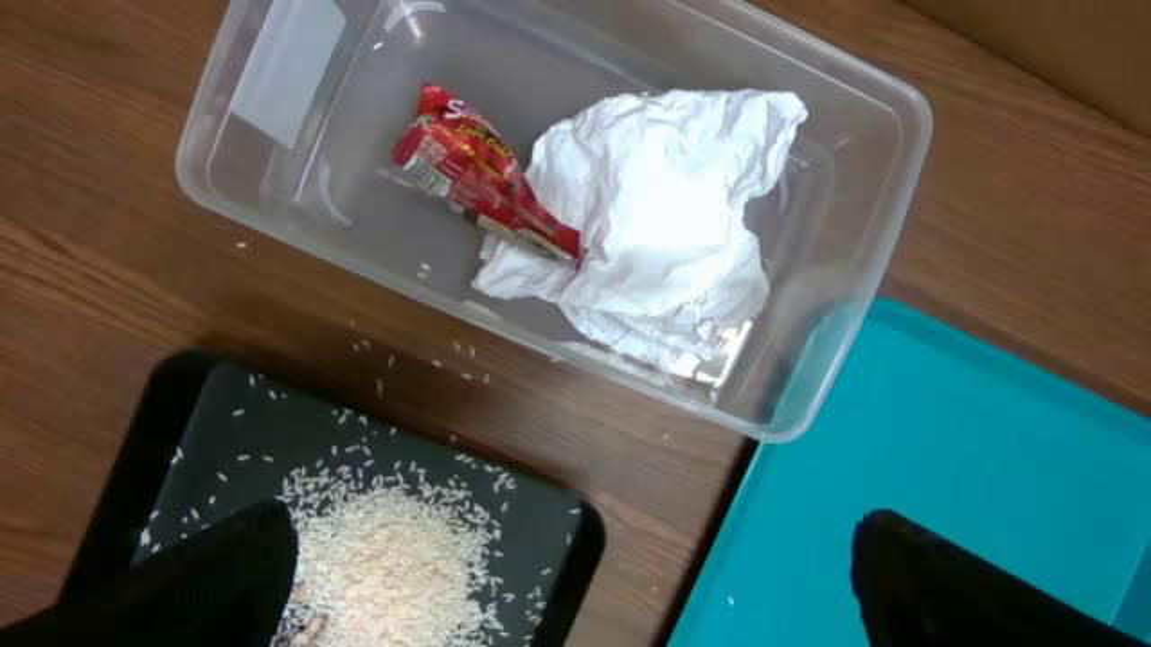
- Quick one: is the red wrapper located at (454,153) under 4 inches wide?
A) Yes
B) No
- A
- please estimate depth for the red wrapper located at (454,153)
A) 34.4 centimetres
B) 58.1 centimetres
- A
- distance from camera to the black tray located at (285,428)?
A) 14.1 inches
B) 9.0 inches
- A
